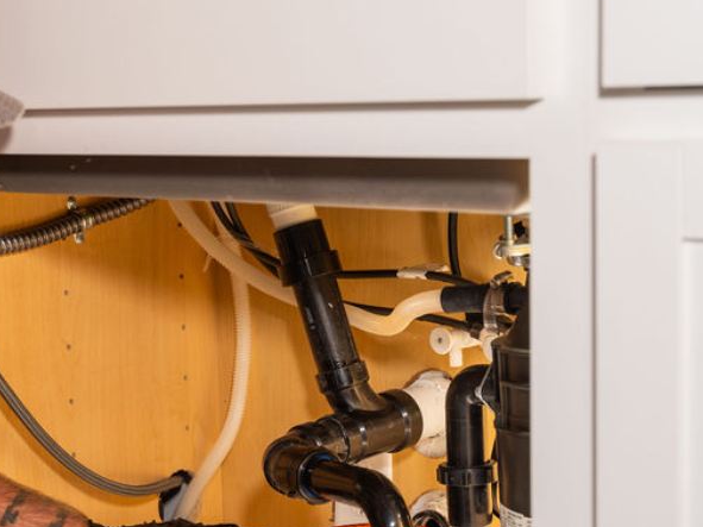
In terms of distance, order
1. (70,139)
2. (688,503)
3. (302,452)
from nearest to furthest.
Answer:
(688,503) < (70,139) < (302,452)

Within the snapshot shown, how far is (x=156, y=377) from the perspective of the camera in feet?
5.83

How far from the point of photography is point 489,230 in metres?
1.49

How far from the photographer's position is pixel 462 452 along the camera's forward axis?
1231mm

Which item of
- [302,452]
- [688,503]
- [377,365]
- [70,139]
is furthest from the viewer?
[377,365]

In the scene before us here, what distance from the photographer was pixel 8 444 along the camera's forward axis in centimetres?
161

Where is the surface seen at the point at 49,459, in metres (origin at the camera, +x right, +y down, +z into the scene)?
(-0.36, 0.23, 1.66)

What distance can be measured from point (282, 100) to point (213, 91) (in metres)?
0.06

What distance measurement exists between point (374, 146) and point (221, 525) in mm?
514

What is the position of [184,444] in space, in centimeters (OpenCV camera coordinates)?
(-21, 23, 181)

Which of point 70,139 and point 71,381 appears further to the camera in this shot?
point 71,381

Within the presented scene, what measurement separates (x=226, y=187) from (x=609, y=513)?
1.20 feet

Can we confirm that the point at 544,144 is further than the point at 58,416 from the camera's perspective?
No

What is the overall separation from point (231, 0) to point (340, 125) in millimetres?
104

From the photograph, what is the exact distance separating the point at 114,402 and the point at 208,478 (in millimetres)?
149

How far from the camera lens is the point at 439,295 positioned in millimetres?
1262

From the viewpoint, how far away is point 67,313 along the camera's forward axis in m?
1.68

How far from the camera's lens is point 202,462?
1767 millimetres

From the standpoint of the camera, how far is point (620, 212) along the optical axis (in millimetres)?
739

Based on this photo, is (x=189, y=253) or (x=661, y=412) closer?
(x=661, y=412)

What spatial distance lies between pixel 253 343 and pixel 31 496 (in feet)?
1.67

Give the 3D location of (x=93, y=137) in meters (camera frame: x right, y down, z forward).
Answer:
(-0.18, -0.09, 0.97)

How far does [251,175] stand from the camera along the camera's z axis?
3.15 ft
